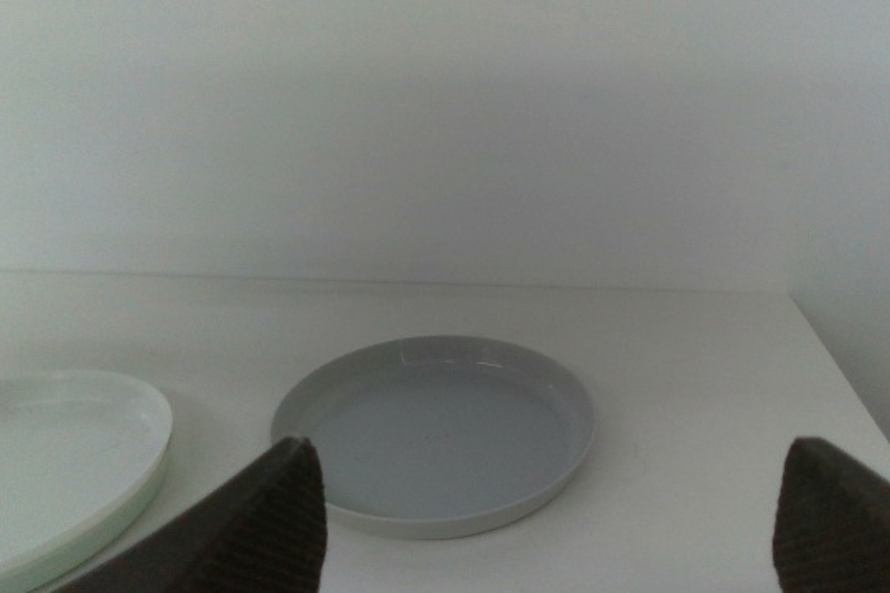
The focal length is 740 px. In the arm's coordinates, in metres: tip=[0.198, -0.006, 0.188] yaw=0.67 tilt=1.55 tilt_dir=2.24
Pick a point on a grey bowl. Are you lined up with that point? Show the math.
Grey bowl: pixel (444, 419)
Going straight down, the gripper lands: below the image
Gap right in the image ~ -0.047 m
Gap up in the image ~ 0.304 m
Image right, in the arm's axes = (cos(yaw), sin(yaw)) = (cos(0.67), sin(0.67)) = (0.784, 0.621)
Image up, in the arm's axes = (-sin(yaw), cos(yaw)) = (-0.621, 0.784)
Move = gap right * image right + gap up * image up = -0.047 * (0.784, 0.621) + 0.304 * (-0.621, 0.784) = (-0.226, 0.209) m
Goal = tip + move = (0.198, -0.006) + (-0.226, 0.209) = (-0.028, 0.203) m
Distance to move = sqrt((-0.226)**2 + 0.209**2) = 0.308 m
Lined up (within 0.02 m)? 0.308 >= 0.02, so no
